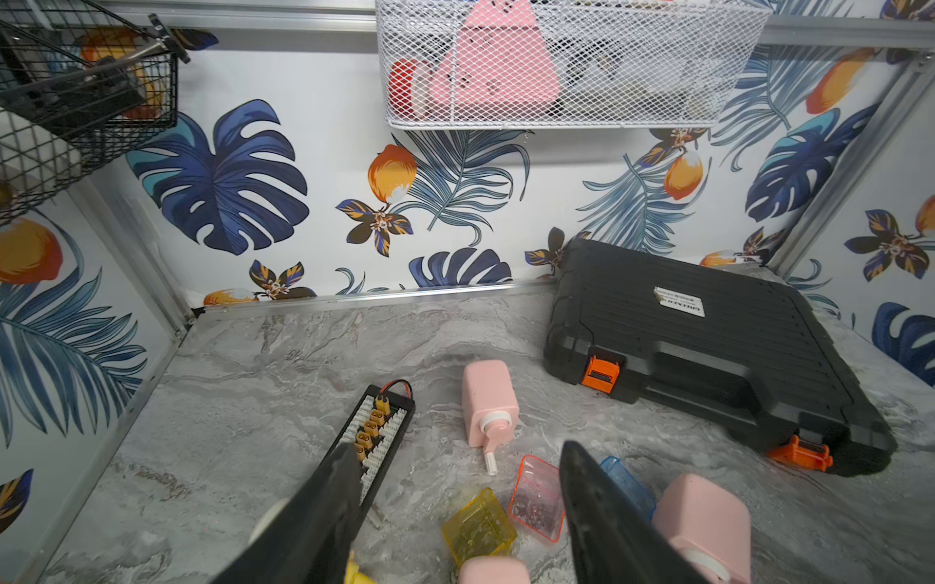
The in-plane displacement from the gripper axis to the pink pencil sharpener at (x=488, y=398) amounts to 3.0 cm to the right and 18.5 cm down.
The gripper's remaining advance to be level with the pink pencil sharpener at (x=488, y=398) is 20.0 cm.
